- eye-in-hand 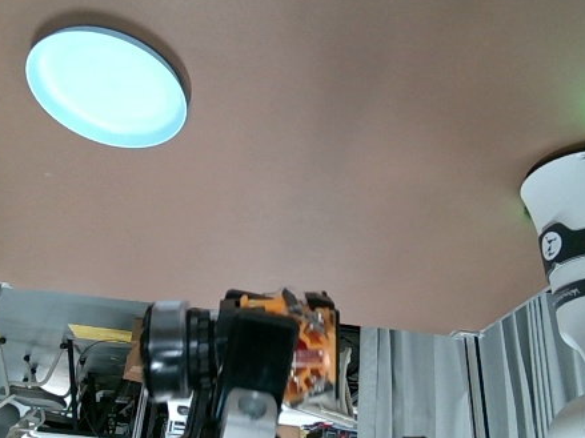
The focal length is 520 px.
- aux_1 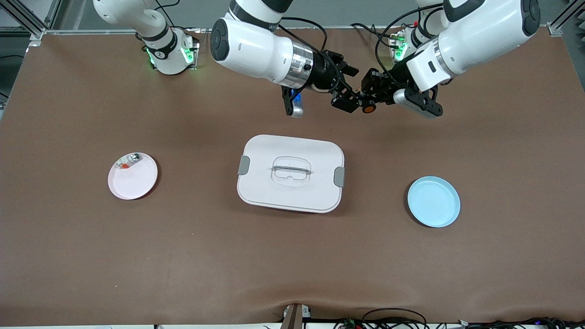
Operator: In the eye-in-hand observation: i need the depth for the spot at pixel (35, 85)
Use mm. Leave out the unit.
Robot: 617
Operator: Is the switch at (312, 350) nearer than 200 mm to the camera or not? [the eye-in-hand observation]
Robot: no
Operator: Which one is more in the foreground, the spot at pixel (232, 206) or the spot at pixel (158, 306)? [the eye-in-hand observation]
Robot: spot at pixel (158, 306)
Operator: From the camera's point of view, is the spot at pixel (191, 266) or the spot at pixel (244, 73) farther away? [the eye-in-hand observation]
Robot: spot at pixel (191, 266)
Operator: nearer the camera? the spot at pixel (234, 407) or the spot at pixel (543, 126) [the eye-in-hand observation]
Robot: spot at pixel (234, 407)
